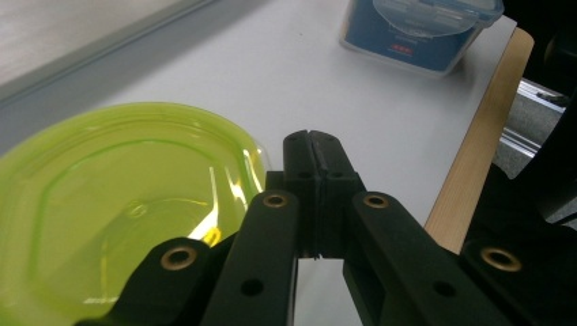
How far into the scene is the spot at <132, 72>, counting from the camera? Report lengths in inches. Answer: 9.1 in
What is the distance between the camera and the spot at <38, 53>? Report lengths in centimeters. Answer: 20.7 cm
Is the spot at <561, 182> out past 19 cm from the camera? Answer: yep
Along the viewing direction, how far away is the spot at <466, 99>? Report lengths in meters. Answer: 0.273 m
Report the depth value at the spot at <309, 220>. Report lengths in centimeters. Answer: 8.9 cm
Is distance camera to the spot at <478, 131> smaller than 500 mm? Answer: yep
